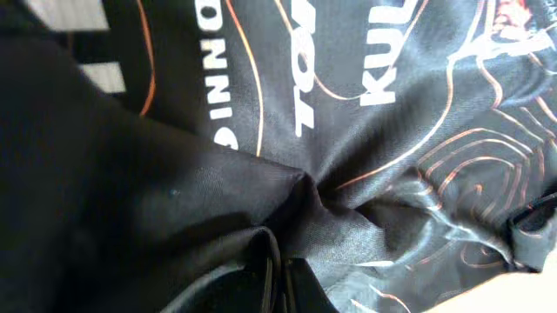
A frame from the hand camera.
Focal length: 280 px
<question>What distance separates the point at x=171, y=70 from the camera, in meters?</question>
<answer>~0.068 m</answer>
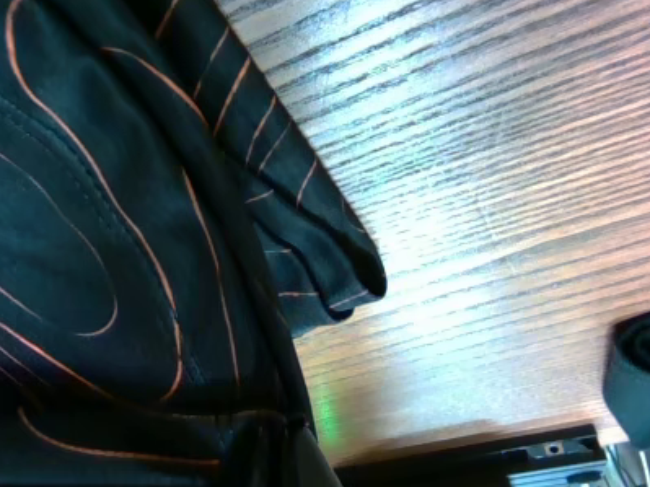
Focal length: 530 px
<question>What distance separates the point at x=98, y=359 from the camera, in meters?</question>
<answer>~0.147 m</answer>
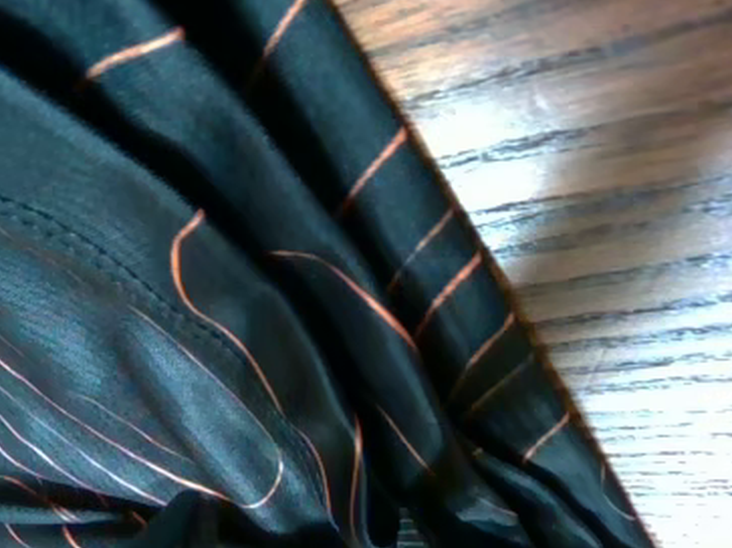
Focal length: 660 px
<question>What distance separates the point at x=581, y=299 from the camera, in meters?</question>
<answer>~0.075 m</answer>
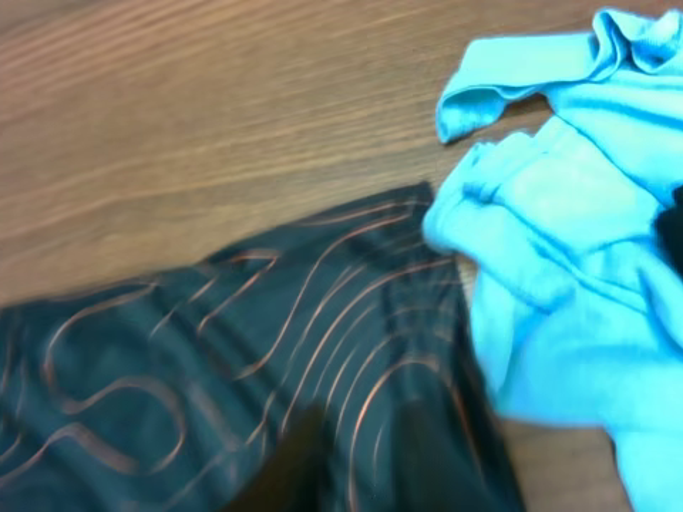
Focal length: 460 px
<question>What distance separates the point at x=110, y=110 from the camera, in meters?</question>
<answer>~0.289 m</answer>
